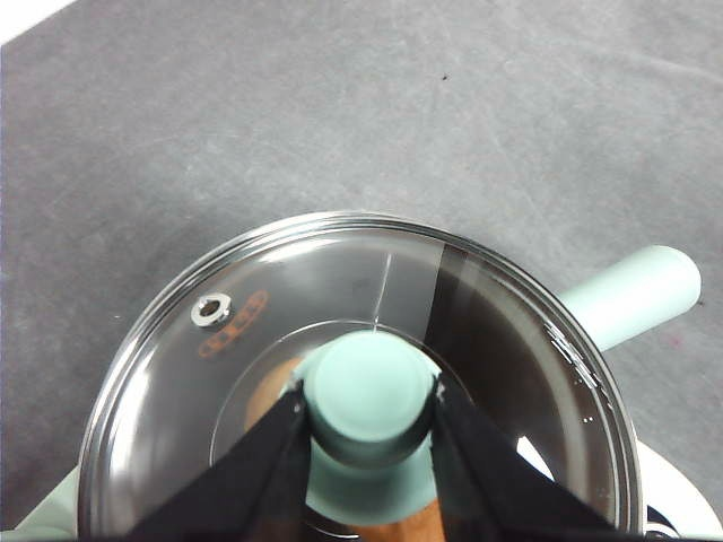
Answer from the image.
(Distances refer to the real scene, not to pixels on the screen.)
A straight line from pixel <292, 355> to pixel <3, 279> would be 244 millimeters long.
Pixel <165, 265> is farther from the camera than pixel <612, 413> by 167 millimeters.
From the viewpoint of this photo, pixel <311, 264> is 182 millimeters away.
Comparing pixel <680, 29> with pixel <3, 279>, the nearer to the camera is pixel <3, 279>.
